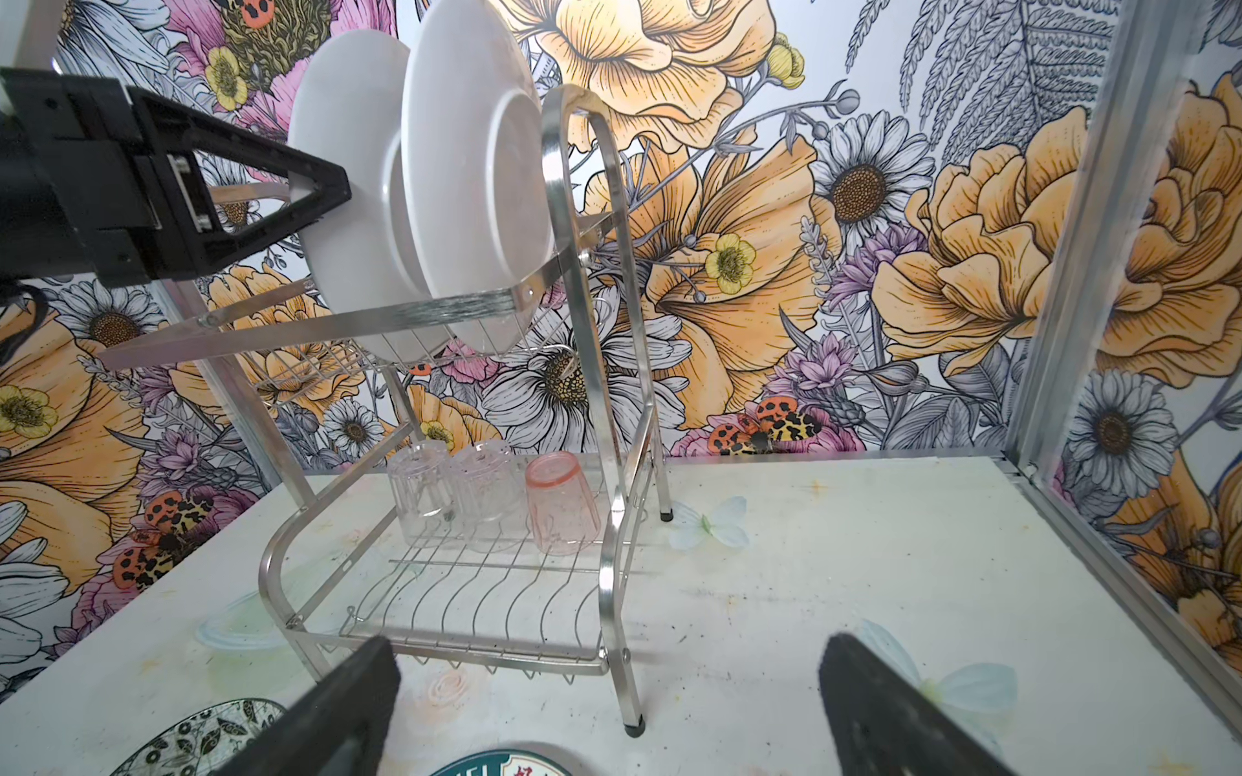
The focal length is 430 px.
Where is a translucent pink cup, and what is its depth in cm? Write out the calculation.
Position in the image: (560, 504)
Edges: (529, 514), (591, 491)
Size in the image = sqrt((591 - 529)^2 + (514 - 491)^2) = 66 px
Real size: about 6.5 cm
Depth = focal length * real size / size in the image = 430 * 6.5 / 66 = 42.3 cm
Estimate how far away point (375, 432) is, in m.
0.793
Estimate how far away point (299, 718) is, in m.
0.069
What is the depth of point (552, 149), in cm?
23.1
